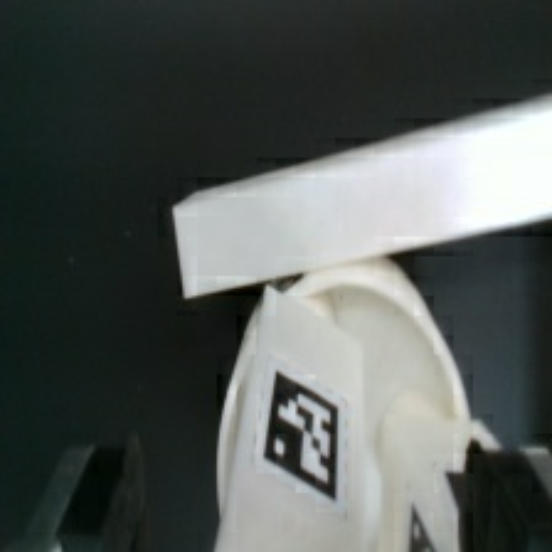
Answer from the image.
The spot at <287, 506> sits 9.5 cm from the camera.
The spot at <72, 481> appears at a camera distance of 7.2 cm.
The additional distance from the camera to the spot at <97, 232>, beyond the spot at <351, 420>, is 6.6 cm.
The depth at the spot at <107, 245> is 18.3 cm.
distance from the spot at <97, 232> to the spot at <72, 481> is roughly 12.5 cm
The spot at <319, 292> is at a depth of 15.0 cm.
The depth at the spot at <267, 358> is 11.8 cm.
